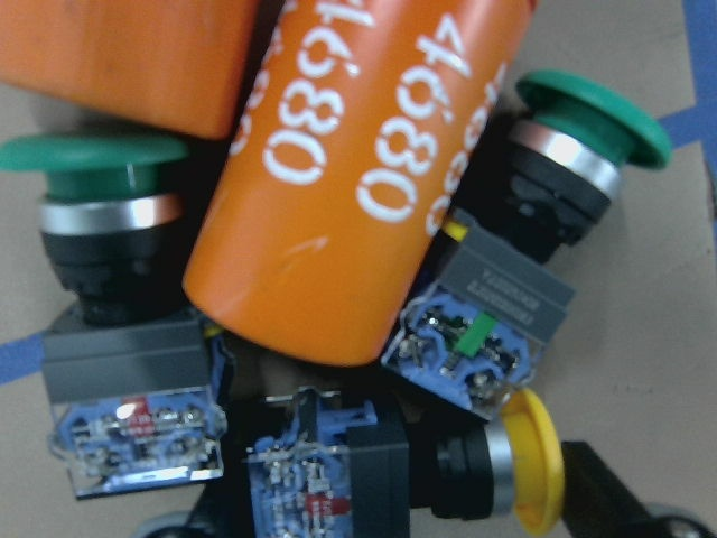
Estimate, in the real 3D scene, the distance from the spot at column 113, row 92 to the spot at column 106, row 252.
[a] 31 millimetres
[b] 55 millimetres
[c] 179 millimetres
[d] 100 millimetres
a
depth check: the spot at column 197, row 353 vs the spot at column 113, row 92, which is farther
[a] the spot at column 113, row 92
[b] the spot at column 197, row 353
b
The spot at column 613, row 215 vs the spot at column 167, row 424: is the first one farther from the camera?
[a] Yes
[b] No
a
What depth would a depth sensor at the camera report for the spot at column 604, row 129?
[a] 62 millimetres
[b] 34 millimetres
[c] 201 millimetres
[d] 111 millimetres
d
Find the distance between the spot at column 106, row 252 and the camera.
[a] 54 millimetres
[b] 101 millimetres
b
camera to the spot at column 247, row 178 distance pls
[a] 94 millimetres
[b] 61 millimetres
a
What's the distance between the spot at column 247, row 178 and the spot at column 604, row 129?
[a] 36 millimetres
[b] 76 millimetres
b
